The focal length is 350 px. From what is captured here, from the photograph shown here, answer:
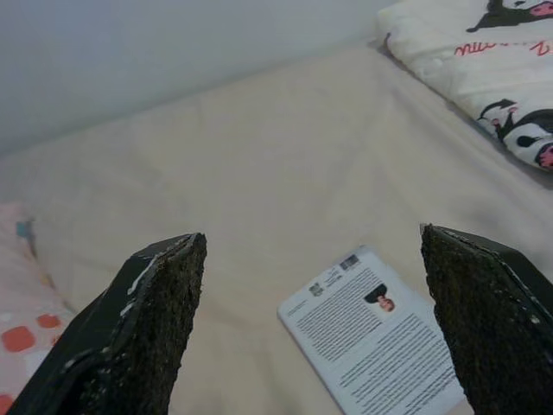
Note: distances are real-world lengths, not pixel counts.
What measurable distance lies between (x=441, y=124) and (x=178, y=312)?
614 mm

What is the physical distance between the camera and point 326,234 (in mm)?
507

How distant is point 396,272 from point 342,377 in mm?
145

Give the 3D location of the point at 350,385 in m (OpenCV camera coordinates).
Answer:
(0.077, 0.187, 0.376)

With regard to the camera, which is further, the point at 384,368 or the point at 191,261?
the point at 384,368

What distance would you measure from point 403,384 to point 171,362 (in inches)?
13.85

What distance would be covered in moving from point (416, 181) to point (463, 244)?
479mm

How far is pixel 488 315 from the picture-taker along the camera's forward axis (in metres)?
0.071

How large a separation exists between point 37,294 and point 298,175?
40.2cm

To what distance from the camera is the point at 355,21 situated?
2.775 feet

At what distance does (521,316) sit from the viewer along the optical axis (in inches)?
2.40

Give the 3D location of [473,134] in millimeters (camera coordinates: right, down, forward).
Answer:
(312, -122, 558)

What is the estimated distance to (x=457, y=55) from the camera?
24.76 inches

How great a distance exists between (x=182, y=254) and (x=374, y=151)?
0.548m

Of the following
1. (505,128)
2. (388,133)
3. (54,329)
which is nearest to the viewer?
(54,329)

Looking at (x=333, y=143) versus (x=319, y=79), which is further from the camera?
(x=319, y=79)

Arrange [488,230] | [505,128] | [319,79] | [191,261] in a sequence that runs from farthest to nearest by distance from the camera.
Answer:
1. [319,79]
2. [505,128]
3. [488,230]
4. [191,261]

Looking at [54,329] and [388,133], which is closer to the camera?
[54,329]

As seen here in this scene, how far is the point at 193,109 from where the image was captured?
0.816m

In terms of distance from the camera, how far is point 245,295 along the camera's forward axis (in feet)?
1.566

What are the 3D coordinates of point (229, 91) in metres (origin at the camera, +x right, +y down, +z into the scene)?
(-0.118, -0.283, 0.833)

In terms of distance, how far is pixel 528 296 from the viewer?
6.3 centimetres

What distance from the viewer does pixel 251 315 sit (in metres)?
0.458
